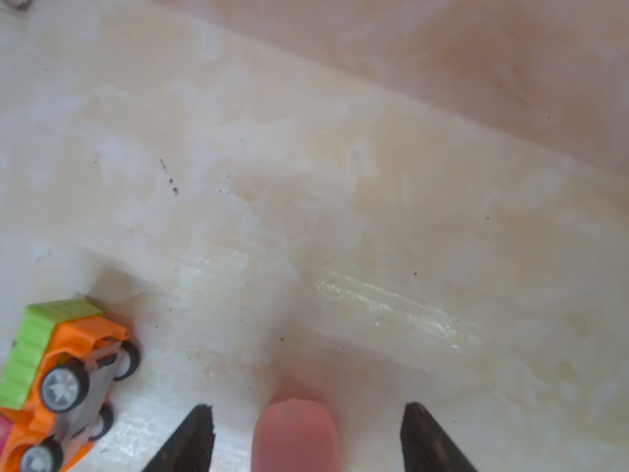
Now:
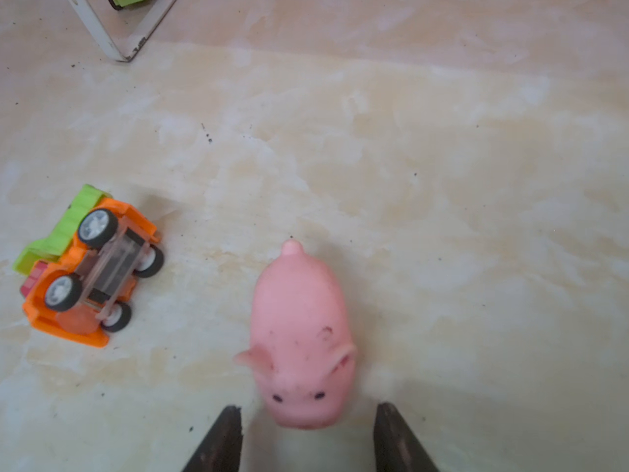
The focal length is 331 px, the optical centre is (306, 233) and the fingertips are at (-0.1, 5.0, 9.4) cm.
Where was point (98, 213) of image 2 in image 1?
[61, 372]
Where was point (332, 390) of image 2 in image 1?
out of view
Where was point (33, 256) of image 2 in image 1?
out of view
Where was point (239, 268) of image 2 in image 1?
[227, 371]
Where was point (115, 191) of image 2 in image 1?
[56, 257]
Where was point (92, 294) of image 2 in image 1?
[72, 439]
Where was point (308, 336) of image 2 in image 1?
out of view
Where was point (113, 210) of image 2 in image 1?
[77, 354]
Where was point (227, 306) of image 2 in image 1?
[218, 412]
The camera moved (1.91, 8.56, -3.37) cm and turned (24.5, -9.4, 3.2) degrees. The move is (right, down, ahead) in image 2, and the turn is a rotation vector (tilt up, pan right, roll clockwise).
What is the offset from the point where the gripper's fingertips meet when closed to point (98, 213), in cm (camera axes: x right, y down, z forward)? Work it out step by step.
Match in image 1: (61, 372)
Lens distortion: small
Corrected for the turn = (61, 372) rotated by (-24.5, 9.4, -3.2) degrees = (86, 574)
Shift in y = 574 - 213 = 361 px
Pixels from centre = 574 - 233 = 341 px
Depth = (focal length * move down - pixels from centre * move ahead) / shift = (331 * 8.56 - 341 * (-3.37)) / 361 = (2833.36 - (-1149.17)) / 361 = 3982.53 / 361 = 11.0 cm
Right of the camera = (x - centre x) * depth / focal length = (98 - 306) * 11.0 / 331 = -6.9 cm
Down from the camera = (y - centre y) * depth / focal length = (213 - 233) * 11.0 / 331 = -0.7 cm
From the fingertips = (right, down, depth) - fingertips = (-6.9, -0.7, 11.0) - (-0.1, 5.0, 9.4) = (-6.8, -5.7, 1.6) cm
Between the fingers? no
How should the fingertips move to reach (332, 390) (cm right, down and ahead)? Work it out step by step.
Match in image 1: out of view, so can't triangulate
Estimated depth ≈ 8.6 cm
Right of the camera ≈ 0.7 cm
Down from the camera ≈ 3.8 cm
From the fingertips = (right, down, depth) - fingertips = (0.7, 3.8, 8.6) - (-0.1, 5.0, 9.4) = (0.8, -1.2, -0.8) cm
Between the fingers? maybe
